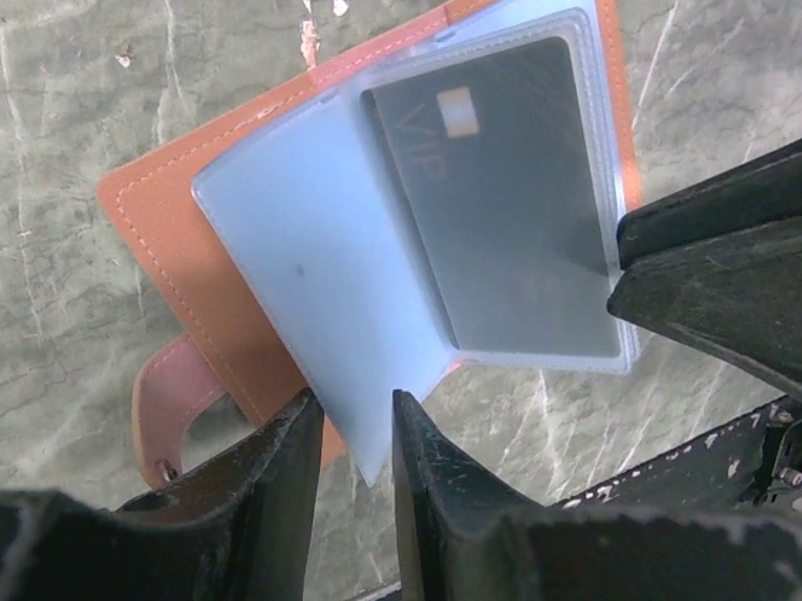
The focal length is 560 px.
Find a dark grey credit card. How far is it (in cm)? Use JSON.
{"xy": [482, 134], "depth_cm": 12.7}
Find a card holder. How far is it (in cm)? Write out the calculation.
Location: (415, 225)
Opposite edges: (383, 60), (515, 366)
Size in pixels = √((515 − 383)² + (366 − 60)²) = 333 px
Actual size ≈ 9.1 cm
Depth = focal length × actual size / size in pixels = 560 × 9.1 / 333 = 15.3 cm
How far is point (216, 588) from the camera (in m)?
0.054
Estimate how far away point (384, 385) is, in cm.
16.2
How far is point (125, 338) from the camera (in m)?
0.140
